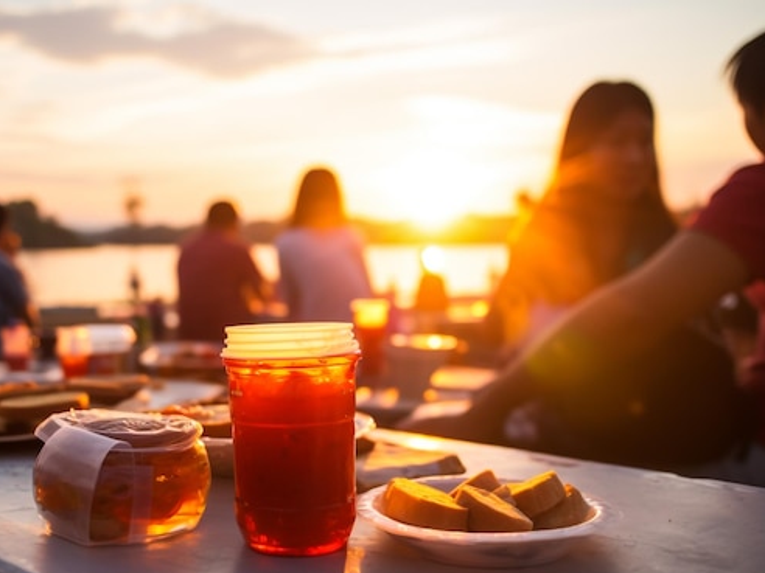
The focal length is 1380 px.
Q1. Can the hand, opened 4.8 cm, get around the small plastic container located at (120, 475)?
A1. no

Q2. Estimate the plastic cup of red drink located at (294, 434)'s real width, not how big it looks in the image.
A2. approximately 7.8 cm

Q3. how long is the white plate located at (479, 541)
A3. approximately 14.2 cm

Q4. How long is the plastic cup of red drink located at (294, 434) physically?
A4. approximately 14.8 cm

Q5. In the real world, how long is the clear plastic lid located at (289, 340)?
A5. approximately 8.3 cm

